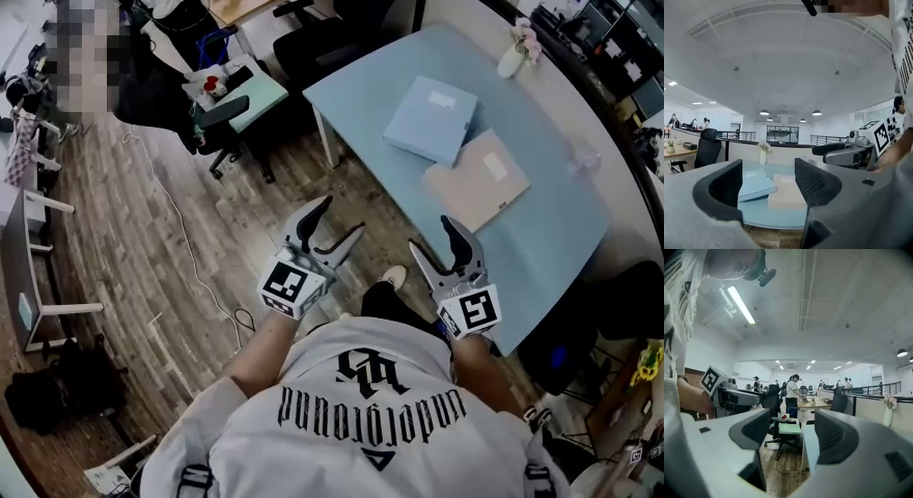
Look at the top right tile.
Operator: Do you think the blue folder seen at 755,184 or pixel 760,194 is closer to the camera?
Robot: Pixel 760,194.
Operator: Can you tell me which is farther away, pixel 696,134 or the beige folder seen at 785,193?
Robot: Pixel 696,134.
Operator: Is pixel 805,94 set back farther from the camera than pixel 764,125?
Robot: No.
